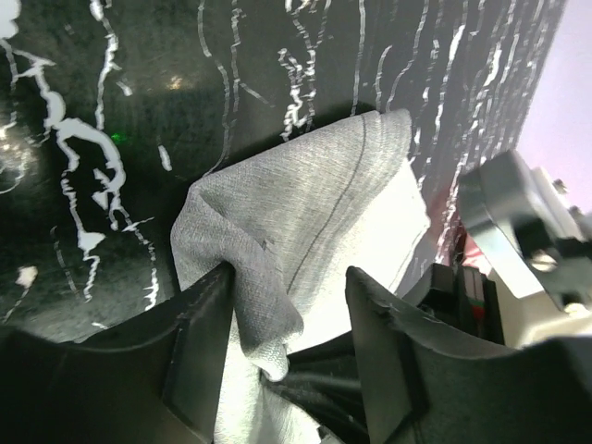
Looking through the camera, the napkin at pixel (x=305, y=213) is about 20.6 cm away.
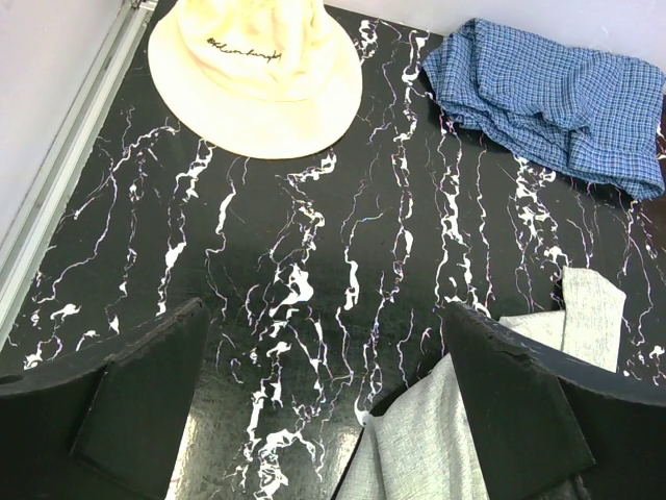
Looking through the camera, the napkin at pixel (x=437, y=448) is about 33.2 cm away.
